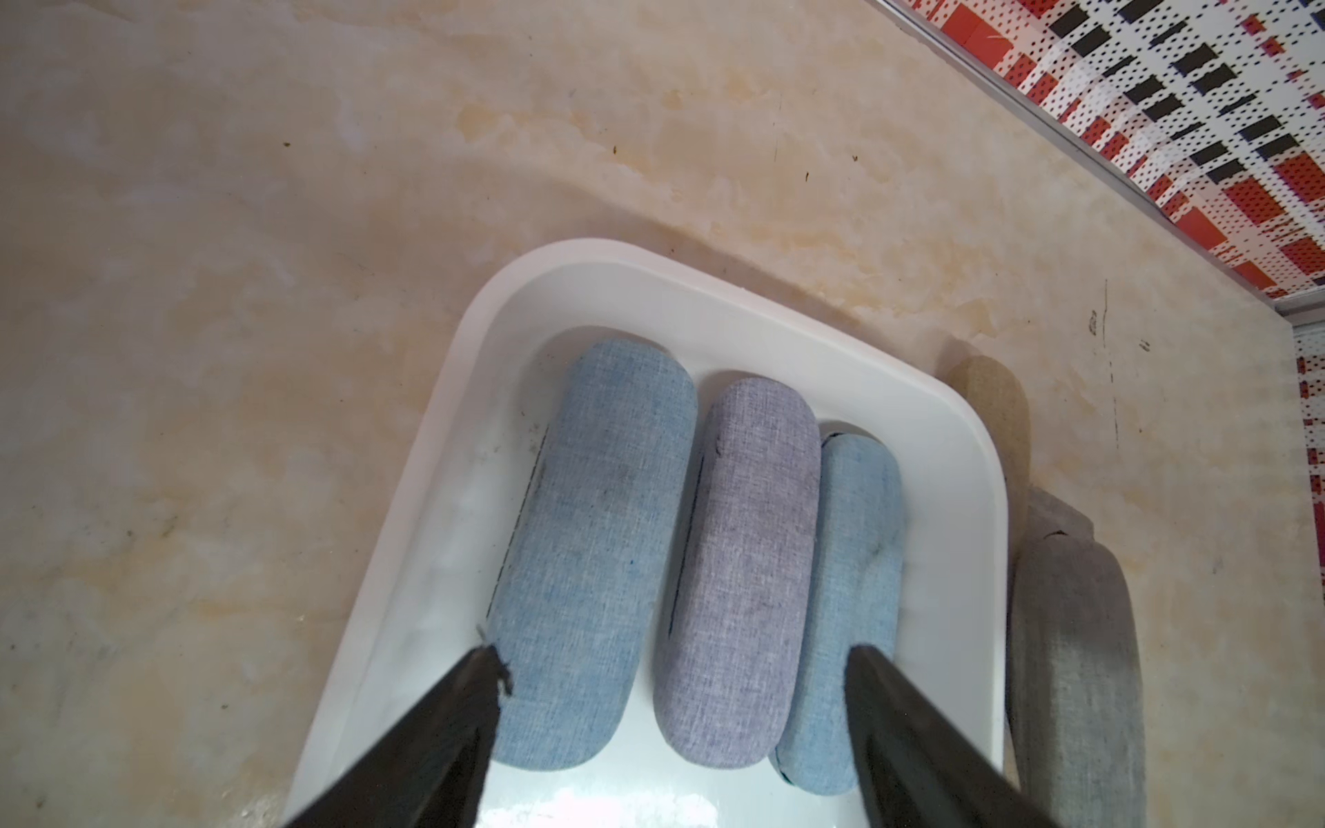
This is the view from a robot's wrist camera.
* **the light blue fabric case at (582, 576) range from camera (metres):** 0.17
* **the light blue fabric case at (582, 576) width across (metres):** 0.06
